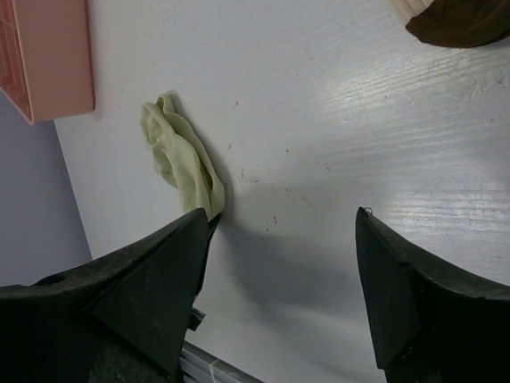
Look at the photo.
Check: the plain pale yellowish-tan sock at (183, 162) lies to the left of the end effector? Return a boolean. true
